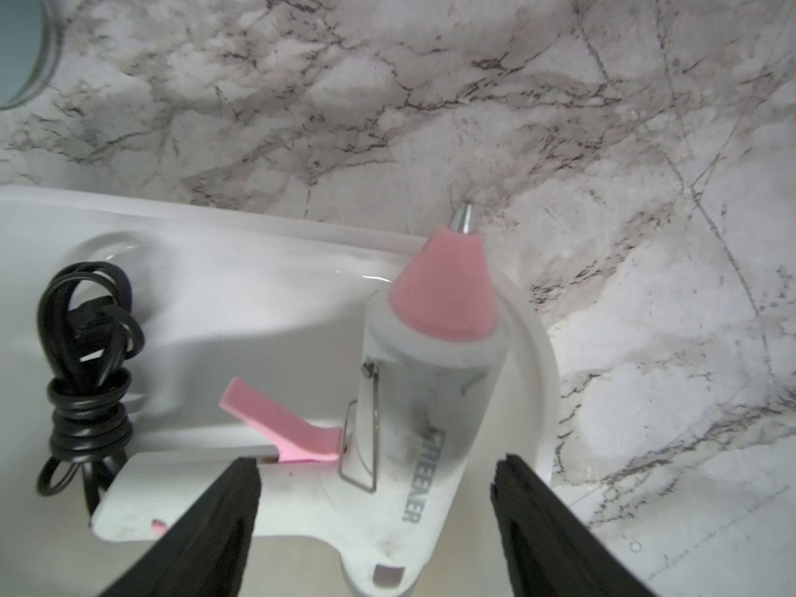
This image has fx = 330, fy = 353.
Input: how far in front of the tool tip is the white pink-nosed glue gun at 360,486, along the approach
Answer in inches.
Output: 0.4 inches.
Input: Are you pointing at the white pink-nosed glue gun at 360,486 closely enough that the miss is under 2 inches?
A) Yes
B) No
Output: A
